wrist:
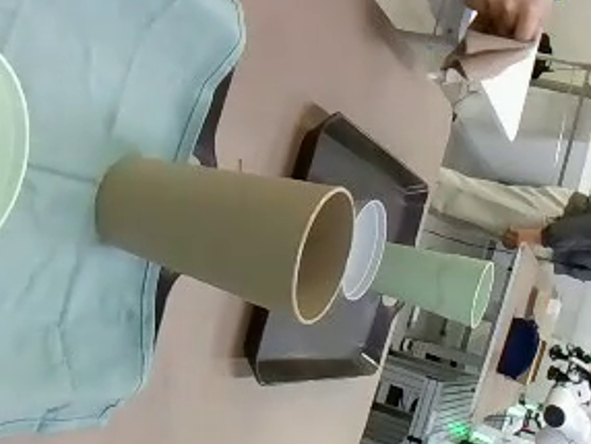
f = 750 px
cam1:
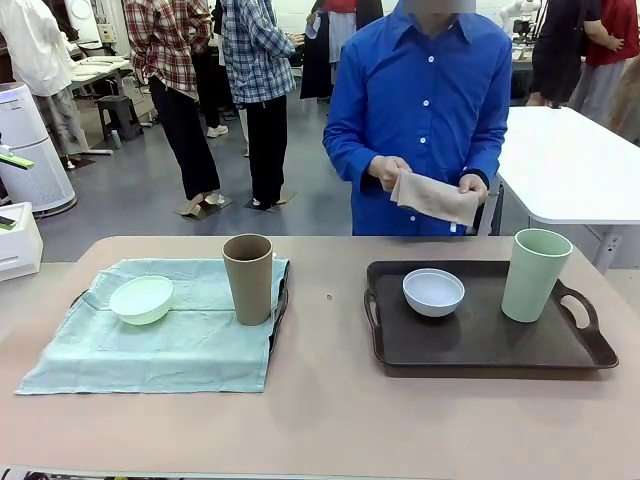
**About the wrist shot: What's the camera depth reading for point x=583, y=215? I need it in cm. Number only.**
229.8

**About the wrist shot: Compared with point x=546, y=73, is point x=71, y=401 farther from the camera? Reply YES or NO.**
NO

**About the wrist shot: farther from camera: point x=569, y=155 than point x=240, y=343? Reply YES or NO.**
YES

